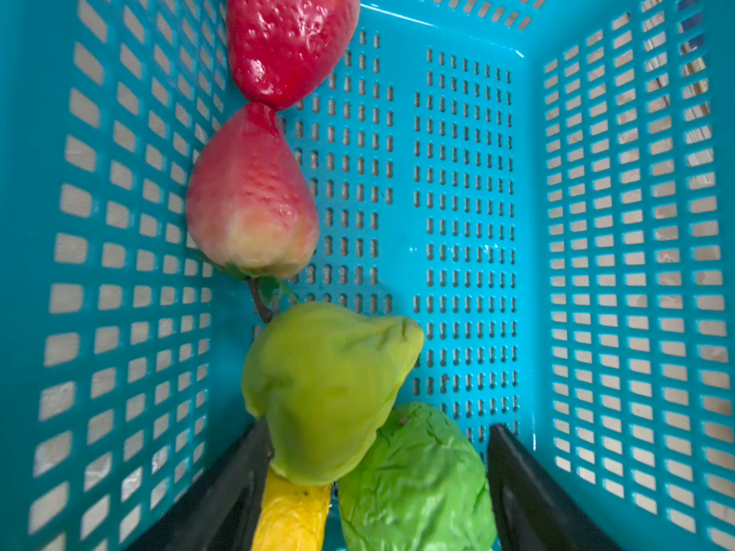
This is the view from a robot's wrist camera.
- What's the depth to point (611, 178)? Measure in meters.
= 0.171
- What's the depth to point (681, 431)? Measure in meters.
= 0.144
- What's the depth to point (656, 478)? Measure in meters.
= 0.150
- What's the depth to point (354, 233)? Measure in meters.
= 0.179
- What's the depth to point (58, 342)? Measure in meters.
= 0.073
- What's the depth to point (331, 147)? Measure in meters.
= 0.177
